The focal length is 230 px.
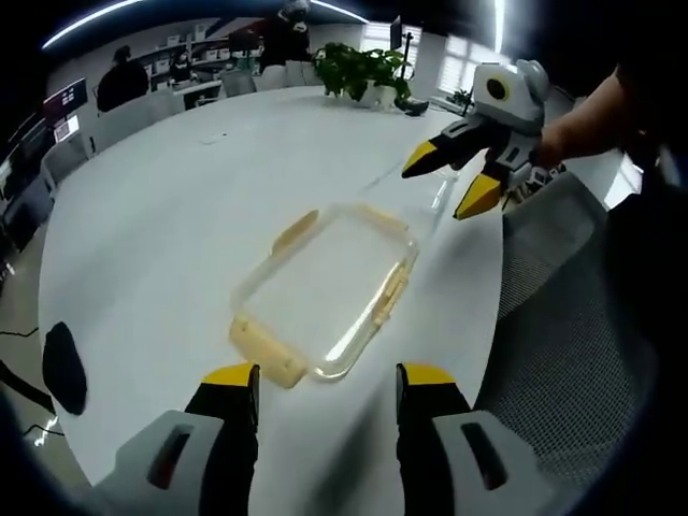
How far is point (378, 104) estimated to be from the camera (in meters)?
0.734

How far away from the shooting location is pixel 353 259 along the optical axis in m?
0.219

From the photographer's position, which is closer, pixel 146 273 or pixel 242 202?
pixel 146 273

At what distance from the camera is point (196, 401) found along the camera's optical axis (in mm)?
64

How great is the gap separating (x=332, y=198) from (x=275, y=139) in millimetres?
245

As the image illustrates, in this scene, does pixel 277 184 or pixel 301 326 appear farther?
pixel 277 184

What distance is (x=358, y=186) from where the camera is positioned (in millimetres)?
314

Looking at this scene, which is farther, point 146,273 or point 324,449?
point 146,273

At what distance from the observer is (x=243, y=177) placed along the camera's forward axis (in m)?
0.299

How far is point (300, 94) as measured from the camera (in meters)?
0.879

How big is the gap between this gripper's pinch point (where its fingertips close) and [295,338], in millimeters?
48

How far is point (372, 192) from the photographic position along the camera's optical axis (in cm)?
30.7

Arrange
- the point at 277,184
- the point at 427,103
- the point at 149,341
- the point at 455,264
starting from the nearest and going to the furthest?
1. the point at 149,341
2. the point at 455,264
3. the point at 277,184
4. the point at 427,103

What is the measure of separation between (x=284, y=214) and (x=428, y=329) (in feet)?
0.632

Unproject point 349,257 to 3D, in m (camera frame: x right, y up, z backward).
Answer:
(0.011, 0.002, -0.220)

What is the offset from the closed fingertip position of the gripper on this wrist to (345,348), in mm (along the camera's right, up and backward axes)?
(8, -15, -36)

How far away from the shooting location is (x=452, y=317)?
189mm

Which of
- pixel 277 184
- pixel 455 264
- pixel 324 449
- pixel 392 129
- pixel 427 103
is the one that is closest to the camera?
pixel 324 449

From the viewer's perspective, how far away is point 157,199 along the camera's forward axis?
252 millimetres

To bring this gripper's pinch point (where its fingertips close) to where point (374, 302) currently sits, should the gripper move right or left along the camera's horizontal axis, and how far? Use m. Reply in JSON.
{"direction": "right", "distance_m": 0.033}

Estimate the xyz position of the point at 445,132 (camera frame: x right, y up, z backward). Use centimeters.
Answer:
(11.7, 14.0, -20.3)

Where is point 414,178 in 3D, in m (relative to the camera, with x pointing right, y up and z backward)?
(0.131, 0.139, -0.362)

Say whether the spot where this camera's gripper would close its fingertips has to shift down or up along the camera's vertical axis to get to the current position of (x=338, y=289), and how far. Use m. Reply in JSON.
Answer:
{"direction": "up", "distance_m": 0.025}

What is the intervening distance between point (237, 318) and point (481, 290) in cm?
23.9

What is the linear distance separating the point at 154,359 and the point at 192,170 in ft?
1.028

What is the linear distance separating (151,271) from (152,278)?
0.038ft

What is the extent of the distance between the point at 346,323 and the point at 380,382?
0.175 ft
